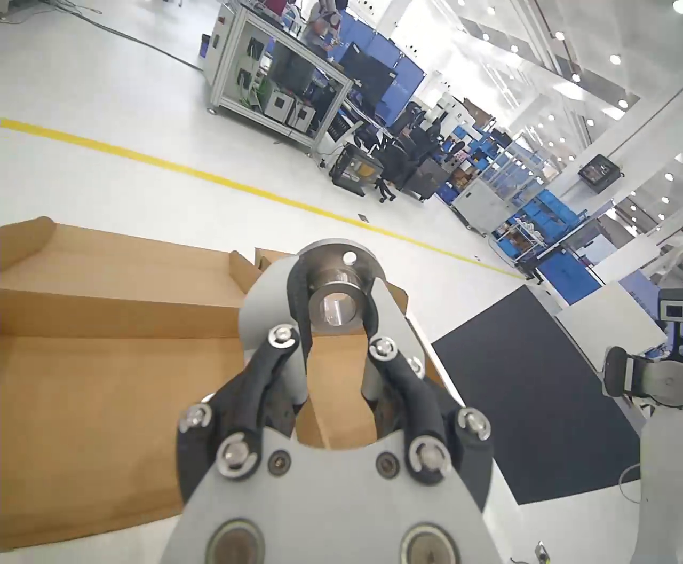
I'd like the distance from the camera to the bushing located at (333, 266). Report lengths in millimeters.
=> 134 millimeters.
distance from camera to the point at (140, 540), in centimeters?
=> 22.3 centimeters.
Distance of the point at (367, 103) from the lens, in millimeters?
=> 2771 millimeters.
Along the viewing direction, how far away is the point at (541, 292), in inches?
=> 42.8 inches.
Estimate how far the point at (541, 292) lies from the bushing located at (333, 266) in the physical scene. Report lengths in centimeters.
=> 132.2 centimeters.
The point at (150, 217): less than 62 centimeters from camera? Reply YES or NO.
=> NO.
